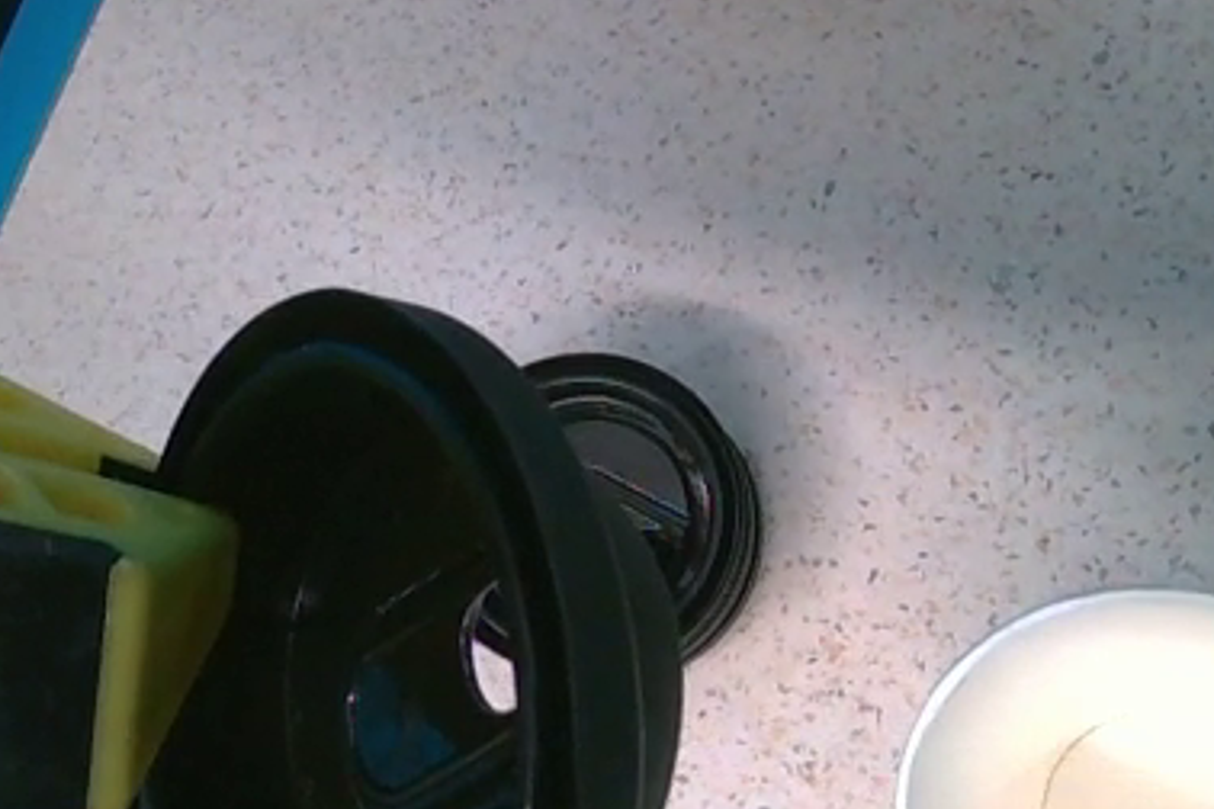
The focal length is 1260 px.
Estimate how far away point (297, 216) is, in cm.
50.7
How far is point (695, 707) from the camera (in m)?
0.378
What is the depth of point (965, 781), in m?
0.264
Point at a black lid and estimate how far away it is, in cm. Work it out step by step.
Location: (653, 447)
Opposite edges: (602, 355), (742, 604)
Apparent size = sqrt((742 - 602)^2 + (604 - 355)^2) = 286 px
Actual size: about 7.9 cm
Distance = focal length * actual size / apparent size = 1260 * 7.9 / 286 = 34.8 cm
